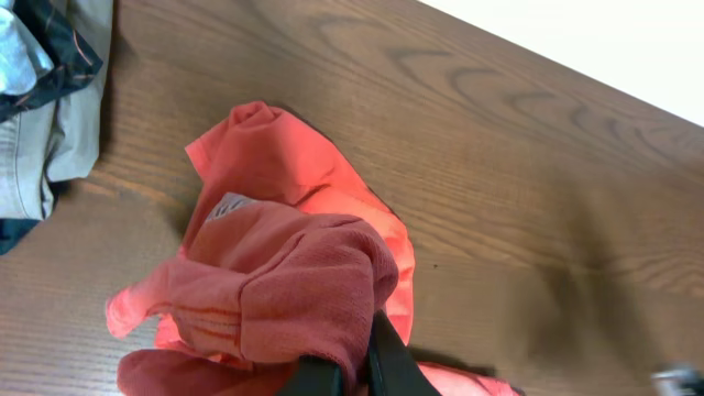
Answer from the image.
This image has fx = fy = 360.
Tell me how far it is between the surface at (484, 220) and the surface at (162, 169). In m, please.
0.390 metres
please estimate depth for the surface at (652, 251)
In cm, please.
60.1 centimetres
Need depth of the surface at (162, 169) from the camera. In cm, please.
34.7 centimetres
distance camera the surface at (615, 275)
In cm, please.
55.7 centimetres
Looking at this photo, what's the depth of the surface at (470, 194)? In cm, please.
47.9 centimetres
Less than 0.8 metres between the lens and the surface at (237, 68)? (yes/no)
yes
